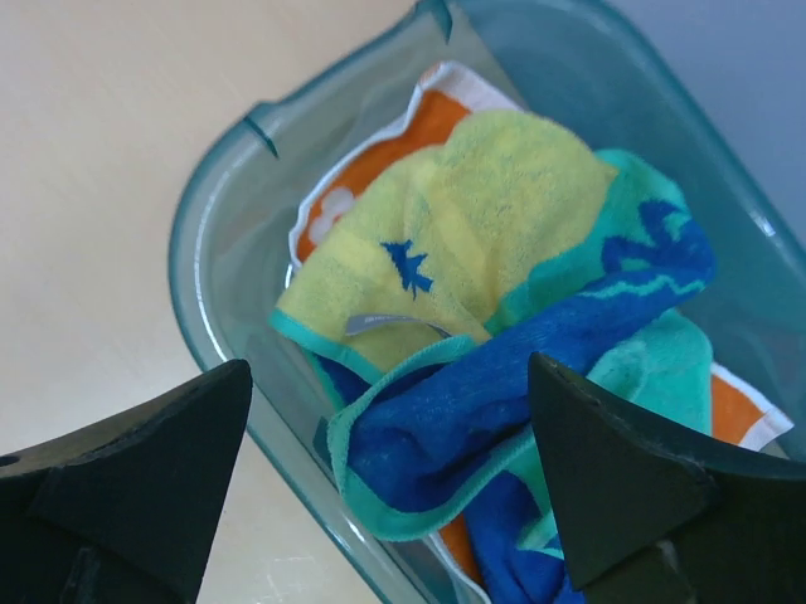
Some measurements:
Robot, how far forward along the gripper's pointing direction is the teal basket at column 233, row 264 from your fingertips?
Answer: Approx. 7.2 cm.
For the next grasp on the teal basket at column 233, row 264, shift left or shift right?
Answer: Left.
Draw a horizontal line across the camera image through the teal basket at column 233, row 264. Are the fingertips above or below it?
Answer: Below.
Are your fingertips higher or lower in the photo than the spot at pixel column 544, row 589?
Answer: Higher.
